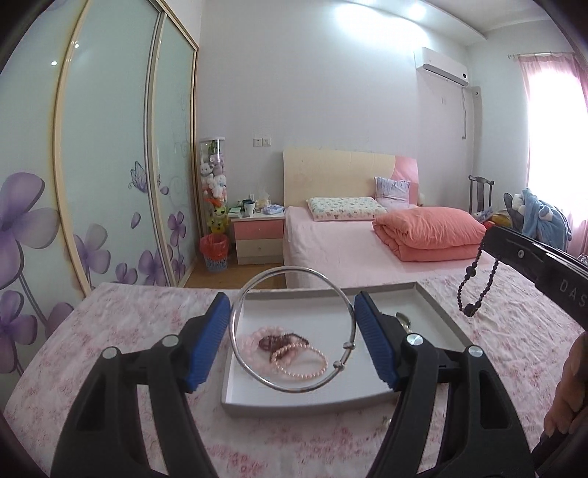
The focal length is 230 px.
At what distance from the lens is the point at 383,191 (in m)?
2.102

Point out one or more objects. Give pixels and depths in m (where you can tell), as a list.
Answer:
- grey tray (294,406): 0.176 m
- black bracelet (474,287)
- silver bangle (239,320)
- nightstand (257,235): 1.982 m
- pink flowered cloth (110,331): 0.275 m
- bed (349,246): 1.373 m

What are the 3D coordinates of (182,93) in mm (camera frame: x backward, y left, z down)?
(-1517, 989, -1295)

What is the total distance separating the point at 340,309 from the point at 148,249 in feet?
4.395

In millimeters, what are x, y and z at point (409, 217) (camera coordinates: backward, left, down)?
(-1240, -707, -136)

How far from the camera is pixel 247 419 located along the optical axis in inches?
7.29

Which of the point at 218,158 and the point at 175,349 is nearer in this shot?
the point at 175,349

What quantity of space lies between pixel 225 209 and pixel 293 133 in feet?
3.266

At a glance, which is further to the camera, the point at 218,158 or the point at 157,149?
the point at 218,158

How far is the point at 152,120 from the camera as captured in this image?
1.100 meters

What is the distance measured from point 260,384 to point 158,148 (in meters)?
1.603

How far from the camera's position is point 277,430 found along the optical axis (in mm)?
174

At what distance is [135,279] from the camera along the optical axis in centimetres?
105.4

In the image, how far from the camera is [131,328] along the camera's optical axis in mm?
294

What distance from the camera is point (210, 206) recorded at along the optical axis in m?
2.015

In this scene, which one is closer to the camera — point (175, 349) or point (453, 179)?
point (175, 349)

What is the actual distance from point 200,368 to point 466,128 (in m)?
3.490

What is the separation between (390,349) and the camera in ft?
0.232
